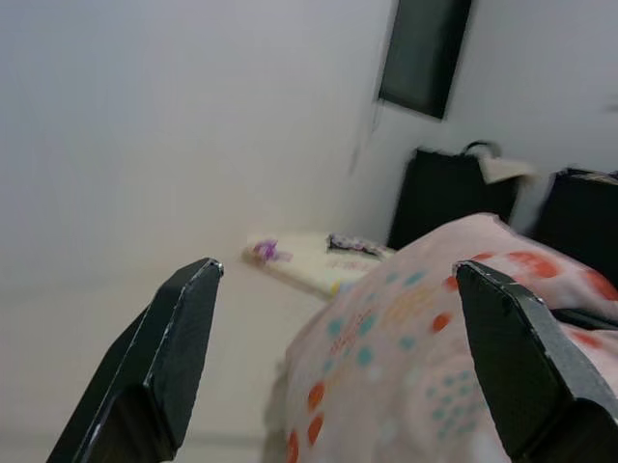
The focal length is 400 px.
Input: Quick one: depth of the surface at (600, 382)? Reply in plain English.
Output: I'd estimate 68 mm.
Input: How far from the camera would you say the surface at (126, 270) is? Reply in plain English.
Output: 855 mm or so.
Input: Estimate the distance between the camera and the surface at (362, 376). Reply in plain English.
Output: Approximately 355 mm.
Input: Which of these two is further from the camera: the surface at (412, 395), the surface at (130, 350)? Reply in plain English.
Output: The farther one is the surface at (412, 395).
Input: Give an estimate of the distance between the surface at (130, 350) and the surface at (600, 382). Reply in plain English.
Output: About 84 mm, straight-line.
Input: Are the camera and the surface at (358, 370) less than 200 mm apart?
Output: Nope.
Input: The surface at (249, 254) — depth? Reply in plain English.
Output: Roughly 1133 mm.
